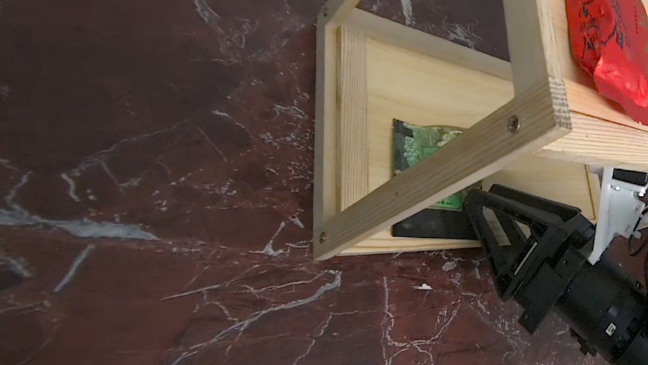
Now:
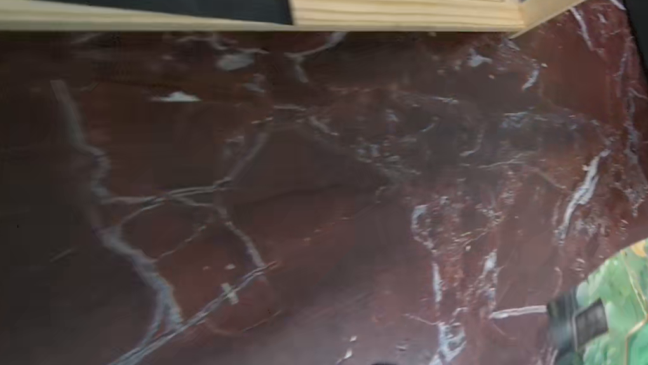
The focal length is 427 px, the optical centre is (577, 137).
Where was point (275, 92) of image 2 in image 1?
[464, 284]
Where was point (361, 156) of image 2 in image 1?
[499, 329]
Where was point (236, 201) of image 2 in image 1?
[437, 351]
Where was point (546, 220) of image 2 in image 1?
out of view
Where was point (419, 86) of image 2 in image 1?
hidden
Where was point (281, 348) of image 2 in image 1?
out of view
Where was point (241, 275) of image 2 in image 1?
out of view
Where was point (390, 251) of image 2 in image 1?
out of view
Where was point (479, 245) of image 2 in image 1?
out of view
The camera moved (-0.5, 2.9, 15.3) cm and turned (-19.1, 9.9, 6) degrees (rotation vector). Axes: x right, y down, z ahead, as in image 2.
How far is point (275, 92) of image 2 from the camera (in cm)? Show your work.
Same point in image 1: (464, 284)
Lens distortion: small, but non-square pixels can throw off triangulation
Depth by eye ≈ 21.1 cm
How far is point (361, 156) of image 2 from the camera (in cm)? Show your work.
Same point in image 1: (499, 329)
Lens distortion: small, but non-square pixels can throw off triangulation
Depth by eye ≈ 23.9 cm
